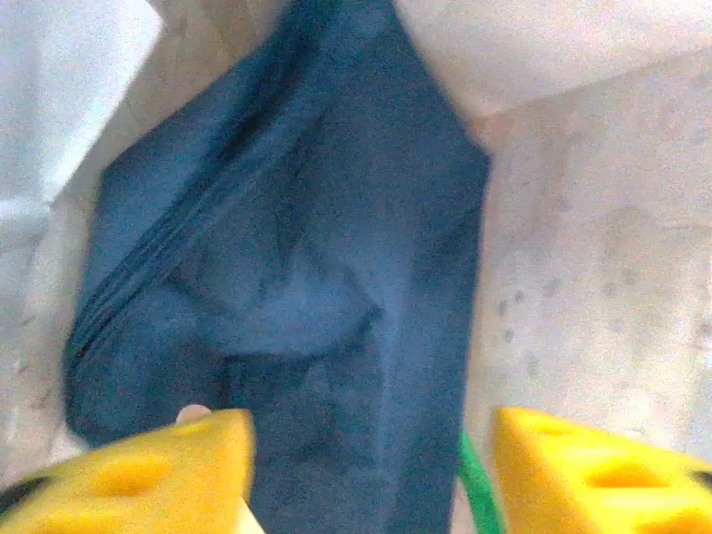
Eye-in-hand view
Input: Between pixel (227,435) and pixel (520,175), which is further from where the shot was taken?
Output: Pixel (520,175).
Input: depth check: pixel (517,150) vs pixel (50,476), which is farther
Output: Pixel (517,150).
Input: From the camera's point of view, is pixel (475,85) more than 10 centimetres away? Write 1 for yes and 0 for no.
Output: 1
Input: Compute the depth of pixel (89,472) in camera coordinates.
Output: Around 6.7 centimetres.
Input: What distance separates pixel (174,473) from the camera?
Output: Around 6.5 centimetres.
Input: Report the point-to-point distance between pixel (227,435) and pixel (50,476).
Output: Around 2.8 centimetres.
Input: How distant is pixel (520,175) from pixel (174,473)?
Output: Around 30.5 centimetres.
Input: Pixel (517,150) and pixel (475,85): distance?
Output: Around 5.5 centimetres.
